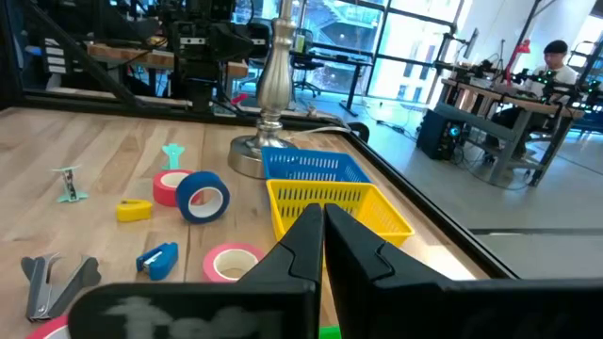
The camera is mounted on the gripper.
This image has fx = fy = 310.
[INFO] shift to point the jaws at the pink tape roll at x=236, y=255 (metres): 0.076 to the left, then 0.136 down
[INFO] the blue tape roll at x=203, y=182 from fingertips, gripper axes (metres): 0.123 to the left, then 0.085 down, then 0.234 forward
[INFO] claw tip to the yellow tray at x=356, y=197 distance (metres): 0.326
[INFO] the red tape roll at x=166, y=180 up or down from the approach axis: down
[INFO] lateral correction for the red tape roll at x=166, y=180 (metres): 0.194 to the left
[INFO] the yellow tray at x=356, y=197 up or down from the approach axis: down
